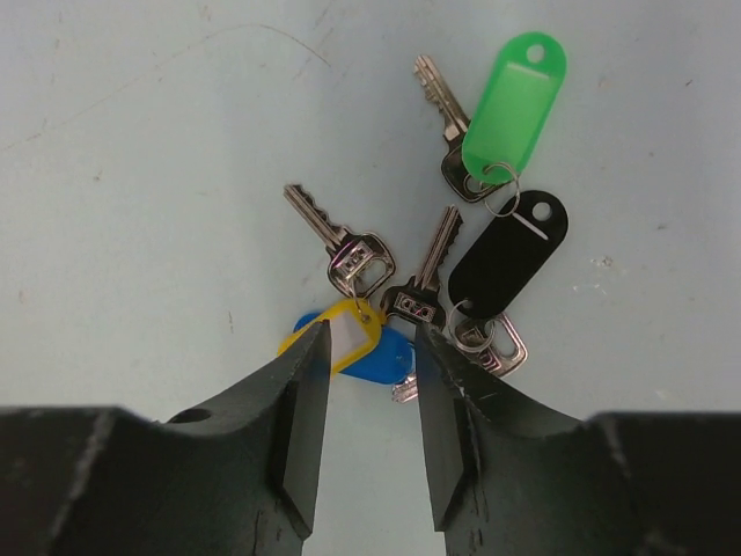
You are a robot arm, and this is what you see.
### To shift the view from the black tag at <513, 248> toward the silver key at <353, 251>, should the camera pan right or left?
left

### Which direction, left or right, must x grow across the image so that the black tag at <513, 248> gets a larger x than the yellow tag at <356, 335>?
right

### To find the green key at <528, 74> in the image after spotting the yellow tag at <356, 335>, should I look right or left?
right

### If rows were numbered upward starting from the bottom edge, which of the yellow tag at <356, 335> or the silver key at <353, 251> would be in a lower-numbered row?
the yellow tag

